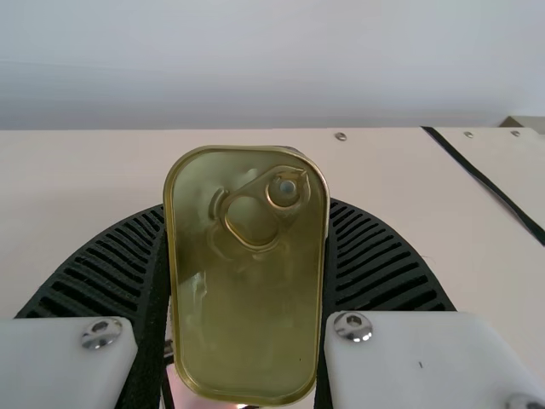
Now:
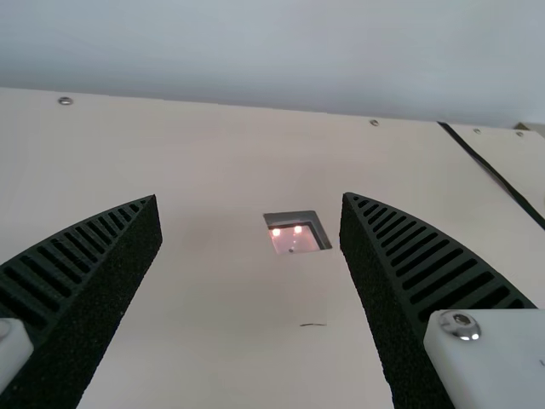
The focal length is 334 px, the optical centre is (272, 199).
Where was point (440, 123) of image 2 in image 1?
[425, 128]
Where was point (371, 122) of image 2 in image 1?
[337, 136]
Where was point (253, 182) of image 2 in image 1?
hidden
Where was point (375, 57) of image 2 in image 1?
[337, 45]
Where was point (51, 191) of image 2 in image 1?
out of view
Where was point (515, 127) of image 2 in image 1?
[505, 123]
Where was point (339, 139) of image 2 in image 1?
hidden
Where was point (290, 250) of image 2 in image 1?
out of view
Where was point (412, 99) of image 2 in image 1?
[387, 98]
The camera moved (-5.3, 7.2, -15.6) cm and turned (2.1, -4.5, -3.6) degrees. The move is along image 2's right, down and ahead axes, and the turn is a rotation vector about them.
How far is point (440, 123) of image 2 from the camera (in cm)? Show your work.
Same point in image 1: (425, 128)
Lens distortion: small
Corrected for the turn = (425, 128) rotated by (-2.1, 4.5, 3.6) degrees = (461, 149)
Disparity in y = 149 - 123 = 26 px
Pixels from centre = 149 - 199 = -50 px
Depth = (focal length · move down - pixels from centre · move ahead) / disparity = (334 · 7.2 - (-50) · (-15.6)) / 26 = (2404.8 - 780) / 26 = 1624.8 / 26 = 62.5 cm
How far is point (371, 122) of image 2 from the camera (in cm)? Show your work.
Same point in image 1: (337, 136)
Lens distortion: small
Corrected for the turn = (337, 136) rotated by (-2.1, 4.5, 3.6) degrees = (368, 153)
Disparity in y = 153 - 122 = 31 px
Pixels from centre = 153 - 199 = -46 px
Depth = (focal length · move down - pixels from centre · move ahead) / disparity = (334 · 7.2 - (-46) · (-15.6)) / 31 = (2404.8 - 717.6) / 31 = 1687.2 / 31 = 54.4 cm
